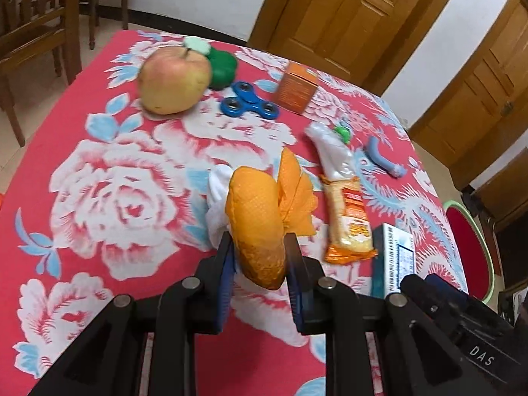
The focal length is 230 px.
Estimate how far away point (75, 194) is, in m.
0.143
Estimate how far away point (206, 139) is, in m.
0.220
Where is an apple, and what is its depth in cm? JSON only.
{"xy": [174, 79], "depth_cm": 17.8}
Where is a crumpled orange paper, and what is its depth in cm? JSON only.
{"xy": [258, 216], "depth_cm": 9.8}
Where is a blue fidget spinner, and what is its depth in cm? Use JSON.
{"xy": [249, 103], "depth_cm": 26.2}
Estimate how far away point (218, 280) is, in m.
0.078
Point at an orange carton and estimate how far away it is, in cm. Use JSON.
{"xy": [298, 87], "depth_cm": 26.5}
